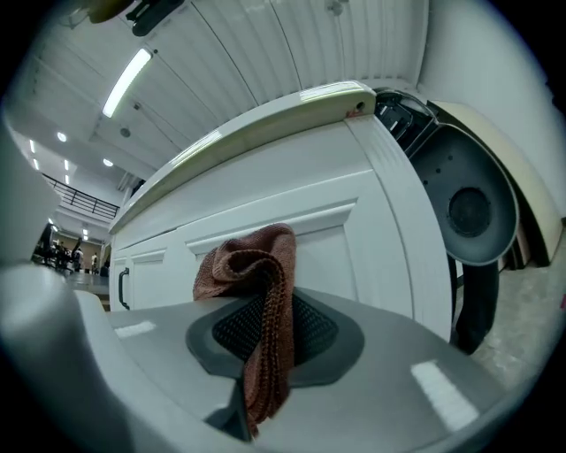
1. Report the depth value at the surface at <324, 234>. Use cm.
Roughly 12.7 centimeters.
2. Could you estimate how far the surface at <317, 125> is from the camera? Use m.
Roughly 0.162 meters.
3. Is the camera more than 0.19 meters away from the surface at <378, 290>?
No.
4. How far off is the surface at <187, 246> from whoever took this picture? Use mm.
Roughly 174 millimeters.
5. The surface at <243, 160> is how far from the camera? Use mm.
Roughly 187 millimeters.
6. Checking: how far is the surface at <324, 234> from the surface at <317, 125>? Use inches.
Roughly 6.0 inches.
